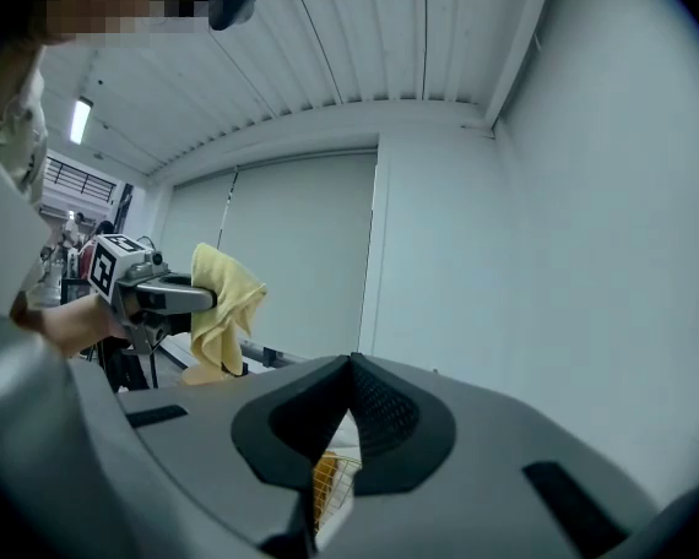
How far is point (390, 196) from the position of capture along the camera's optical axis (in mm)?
1297

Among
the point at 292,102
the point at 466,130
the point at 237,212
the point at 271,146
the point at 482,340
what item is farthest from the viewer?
the point at 237,212

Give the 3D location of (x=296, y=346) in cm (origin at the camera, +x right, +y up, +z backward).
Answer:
(-46.4, -58.5, -155.7)

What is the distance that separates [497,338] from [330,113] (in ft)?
7.785

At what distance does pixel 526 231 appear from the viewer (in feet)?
2.967

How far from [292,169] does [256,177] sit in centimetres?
50.4

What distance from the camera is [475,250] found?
1.104 metres

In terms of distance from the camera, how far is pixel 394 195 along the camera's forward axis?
4.234ft

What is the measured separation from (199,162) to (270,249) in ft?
6.400

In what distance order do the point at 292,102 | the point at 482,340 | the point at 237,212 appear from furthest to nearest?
the point at 237,212 > the point at 292,102 > the point at 482,340

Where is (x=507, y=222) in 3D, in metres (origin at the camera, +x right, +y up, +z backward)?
(1.136, 0.395, -1.047)

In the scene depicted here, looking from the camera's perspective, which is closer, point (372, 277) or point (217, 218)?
point (372, 277)

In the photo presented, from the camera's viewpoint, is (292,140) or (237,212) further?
(237,212)

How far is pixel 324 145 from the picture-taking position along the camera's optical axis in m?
1.592

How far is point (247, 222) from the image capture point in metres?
1.831

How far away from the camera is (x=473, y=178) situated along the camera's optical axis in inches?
44.61

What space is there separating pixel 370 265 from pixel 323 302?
0.509m

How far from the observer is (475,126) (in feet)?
3.701

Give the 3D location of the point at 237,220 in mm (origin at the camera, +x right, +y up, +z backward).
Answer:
(-1289, 661, -1884)

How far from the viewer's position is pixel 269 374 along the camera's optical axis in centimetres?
8.0

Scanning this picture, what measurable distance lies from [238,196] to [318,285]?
5.062ft

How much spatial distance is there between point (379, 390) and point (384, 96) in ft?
6.845

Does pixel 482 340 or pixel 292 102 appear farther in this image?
pixel 292 102
